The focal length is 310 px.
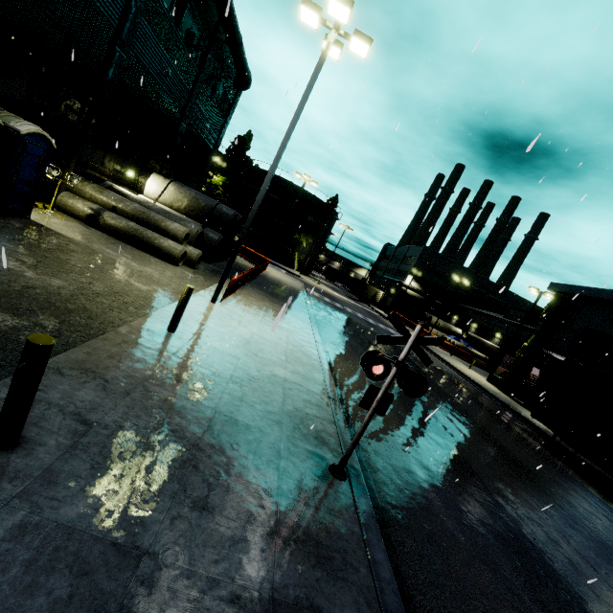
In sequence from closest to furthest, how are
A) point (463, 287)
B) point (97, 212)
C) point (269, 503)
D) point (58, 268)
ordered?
point (269, 503) → point (58, 268) → point (97, 212) → point (463, 287)

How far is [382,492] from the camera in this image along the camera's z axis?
571 centimetres

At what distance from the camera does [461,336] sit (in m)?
52.5

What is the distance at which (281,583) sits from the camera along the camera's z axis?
3.06m

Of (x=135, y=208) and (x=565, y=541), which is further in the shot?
(x=135, y=208)

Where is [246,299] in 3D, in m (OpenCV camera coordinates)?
(-2.78, -0.33, 14.24)

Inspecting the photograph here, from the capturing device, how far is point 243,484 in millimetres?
4012

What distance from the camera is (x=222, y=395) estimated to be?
227 inches

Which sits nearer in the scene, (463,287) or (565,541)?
(565,541)

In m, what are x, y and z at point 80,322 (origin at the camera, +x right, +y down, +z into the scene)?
(-4.48, 0.31, 6.09)

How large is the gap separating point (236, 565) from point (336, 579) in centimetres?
118

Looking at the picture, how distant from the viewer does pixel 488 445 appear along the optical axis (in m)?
11.5

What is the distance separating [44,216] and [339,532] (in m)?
14.6

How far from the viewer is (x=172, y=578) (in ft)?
8.77

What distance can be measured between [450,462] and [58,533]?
28.8 ft

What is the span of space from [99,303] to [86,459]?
4.96 m

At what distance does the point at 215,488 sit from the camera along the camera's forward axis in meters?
3.75

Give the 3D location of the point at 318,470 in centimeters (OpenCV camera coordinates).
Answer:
(20, 268, 499)

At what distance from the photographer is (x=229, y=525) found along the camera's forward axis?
11.1 feet

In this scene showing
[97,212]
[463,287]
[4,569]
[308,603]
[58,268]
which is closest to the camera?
[4,569]

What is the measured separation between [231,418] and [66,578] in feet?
9.59

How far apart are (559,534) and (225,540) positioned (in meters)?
8.79

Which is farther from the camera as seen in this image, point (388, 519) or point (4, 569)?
point (388, 519)
